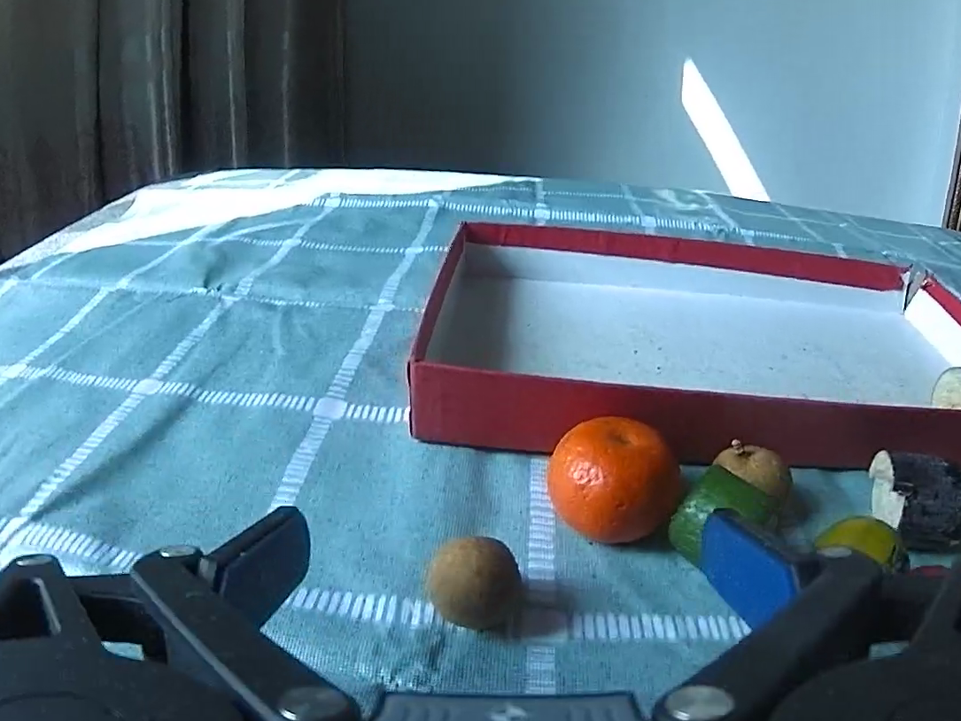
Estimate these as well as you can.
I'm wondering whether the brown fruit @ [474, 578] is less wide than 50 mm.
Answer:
yes
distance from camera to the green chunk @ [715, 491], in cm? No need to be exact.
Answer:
Roughly 19 cm.
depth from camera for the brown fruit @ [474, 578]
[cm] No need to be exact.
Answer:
Its depth is about 17 cm.
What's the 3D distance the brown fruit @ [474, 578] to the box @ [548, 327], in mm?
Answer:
My estimate is 199 mm.
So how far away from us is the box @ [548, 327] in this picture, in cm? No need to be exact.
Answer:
The camera is 35 cm from the box @ [548, 327].
